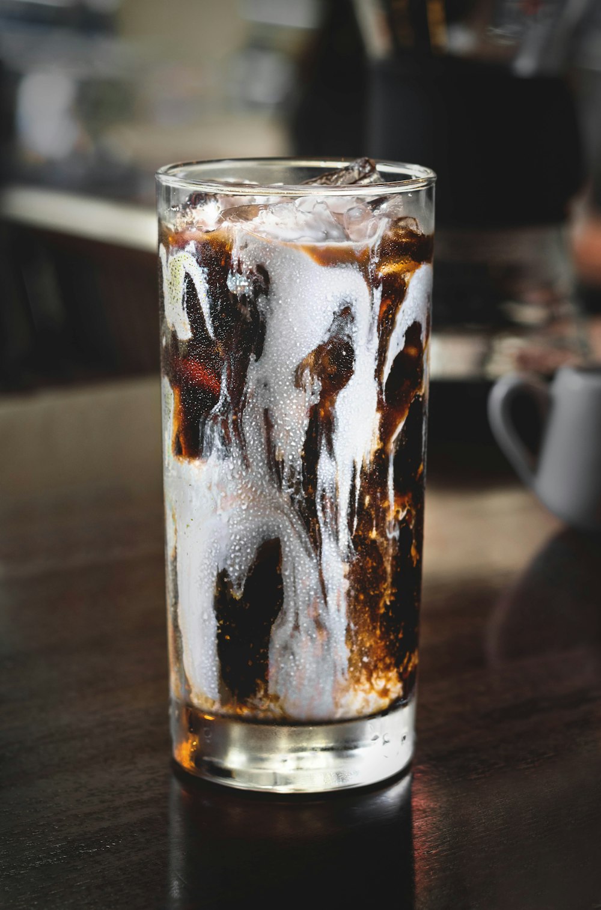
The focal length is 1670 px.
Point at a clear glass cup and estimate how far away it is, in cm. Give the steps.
Position in the image: (294, 465)
Opposite edges: (294, 160), (294, 788)
Apparent span = 788 − 160 = 628 px
True span ≈ 14.7 cm
Distance = focal length × true span / apparent span = 1670 × 14.7 / 628 = 39.1 cm
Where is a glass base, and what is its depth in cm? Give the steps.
Position in the image: (293, 751)
Opposite edges: (173, 749), (411, 751)
Apparent span = √((411 − 173)² + (751 − 749)²) = 238 px
True span ≈ 5.7 cm
Distance = focal length × true span / apparent span = 1670 × 5.7 / 238 = 40.0 cm
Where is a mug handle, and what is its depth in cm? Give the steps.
Position in the image: (506, 421)
Opposite edges: (514, 374), (527, 486)
Apparent span = √((527 − 514)² + (486 − 374)²) = 113 px
True span ≈ 4.2 cm
Distance = focal length × true span / apparent span = 1670 × 4.2 / 113 = 62.1 cm
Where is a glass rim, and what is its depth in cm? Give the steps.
Position in the image: (297, 190)
Opposite edges: (157, 176), (433, 179)
Apparent span = √((433 − 157)² + (179 − 176)²) = 276 px
True span ≈ 6.3 cm
Distance = focal length × true span / apparent span = 1670 × 6.3 / 276 = 38.1 cm
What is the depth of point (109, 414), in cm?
74.9
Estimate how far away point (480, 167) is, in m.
0.714
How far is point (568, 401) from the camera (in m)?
0.608
